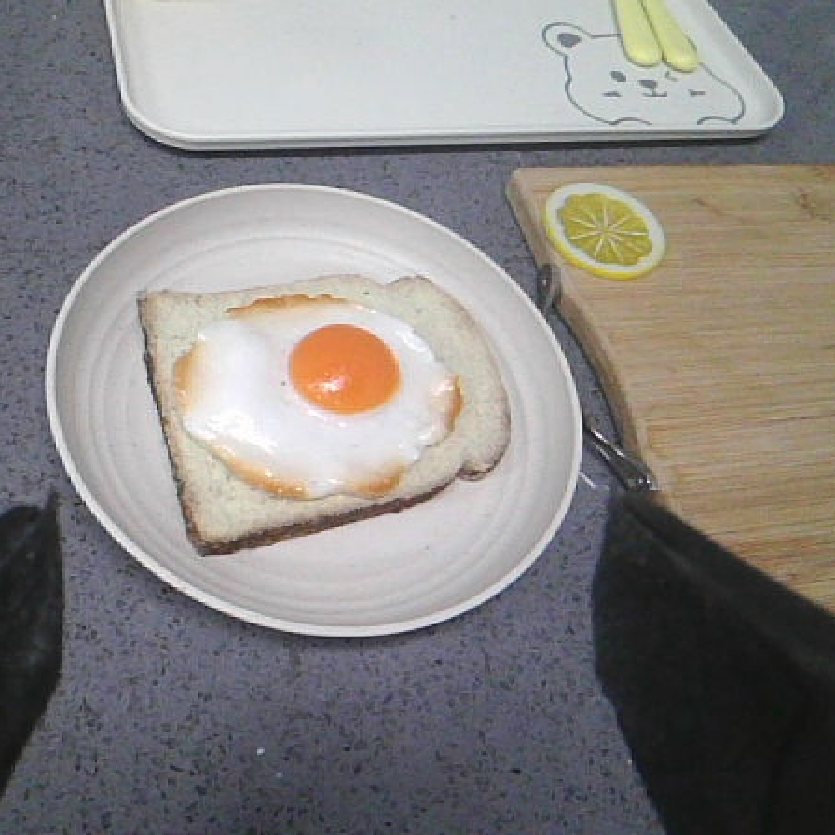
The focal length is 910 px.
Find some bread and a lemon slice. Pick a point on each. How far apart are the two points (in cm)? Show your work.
Bread: pixel (232, 517), depth ≈ 30.5 cm
Lemon slice: pixel (604, 230), depth ≈ 43.0 cm
Gap across the image ≈ 19.7 cm
Depth gap = 43.0 − 30.5 = 12.5 cm
Straight-line distance = √(gap across the image² + depth gap²) = √(19.7² + 12.5²) = 23.3 cm
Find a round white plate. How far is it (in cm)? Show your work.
Position in the image: (409, 569)
Edge pixels: (57, 324), (570, 495)
Size in the image = √((570 − 57)² + (495 − 324)²) = 541 px
Actual size ≈ 19.4 cm
Distance = focal length × actual size / size in the image = 910 × 19.4 / 541 = 32.6 cm
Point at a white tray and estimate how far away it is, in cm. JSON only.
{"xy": [317, 43], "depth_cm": 50.2}
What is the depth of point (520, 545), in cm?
31.8
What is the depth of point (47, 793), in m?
0.262
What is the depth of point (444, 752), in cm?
29.0
